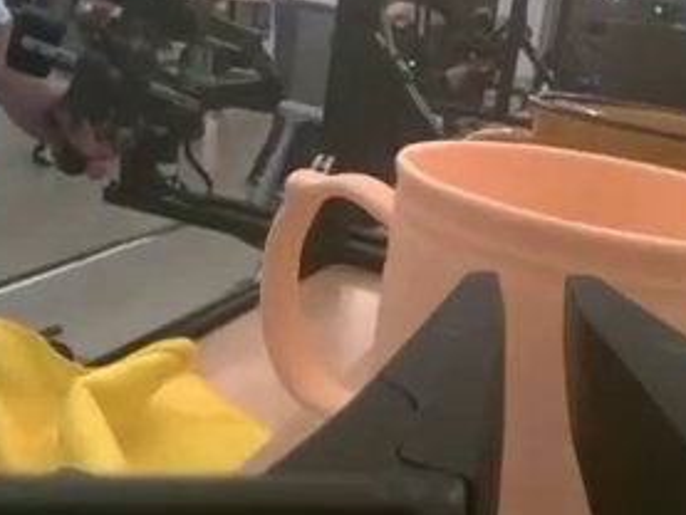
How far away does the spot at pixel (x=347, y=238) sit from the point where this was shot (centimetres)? 85.2 centimetres, roughly.
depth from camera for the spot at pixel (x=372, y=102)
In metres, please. Its depth is about 0.872 metres.
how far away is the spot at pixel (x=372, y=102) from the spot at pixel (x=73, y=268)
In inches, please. I'd say 82.3 inches.
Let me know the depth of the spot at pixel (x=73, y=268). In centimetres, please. It's about 274.7 centimetres away.
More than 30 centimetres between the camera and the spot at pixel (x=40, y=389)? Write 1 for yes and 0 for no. 1
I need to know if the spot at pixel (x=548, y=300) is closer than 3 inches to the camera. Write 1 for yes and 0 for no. 0
